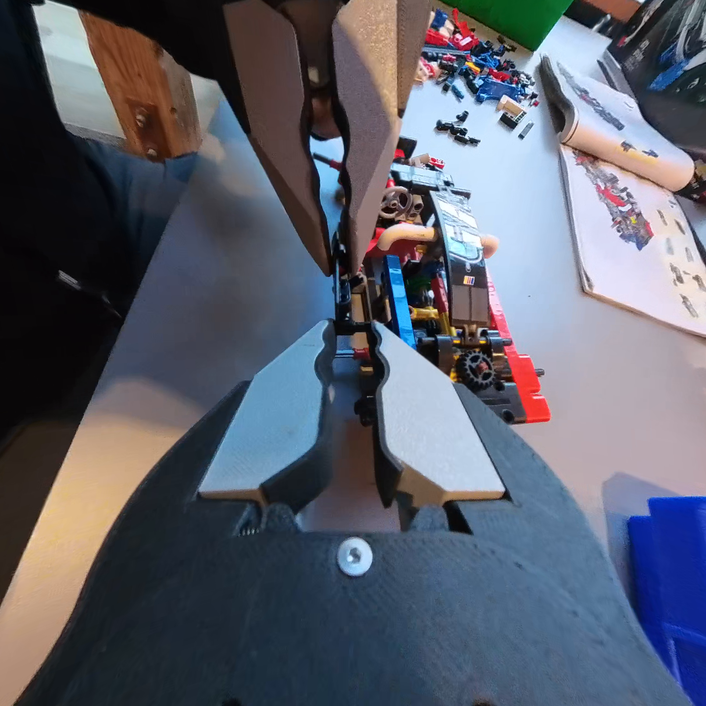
[request] Work out how far the spot at x=199, y=335 is from the camera's viewpoint.
A. 0.17 m
B. 0.11 m
[reply] A.
[request] Work out how far the spot at x=491, y=339 is from the camera's viewpoint.
A. 0.16 m
B. 0.09 m
C. 0.47 m
D. 0.27 m
[reply] A.
[request] Work out how far the spot at x=665, y=193 is from the camera's viewpoint.
A. 0.41 m
B. 0.89 m
[reply] A.
[request] Work out how far the spot at x=450, y=418 is from the camera's viewpoint.
A. 0.08 m
B. 0.05 m
C. 0.03 m
[reply] A.
[request] Work out how far the spot at x=250, y=560 is from the camera's viewpoint.
A. 0.05 m
B. 0.02 m
[reply] A.
[request] Work out how far the spot at x=633, y=398 is from the camera's viewpoint.
A. 0.09 m
B. 0.15 m
C. 0.25 m
D. 0.06 m
[reply] C.
[request] What distance separates the spot at x=72, y=103 from the camera?
A. 2.24 m
B. 1.09 m
C. 4.59 m
[reply] B.
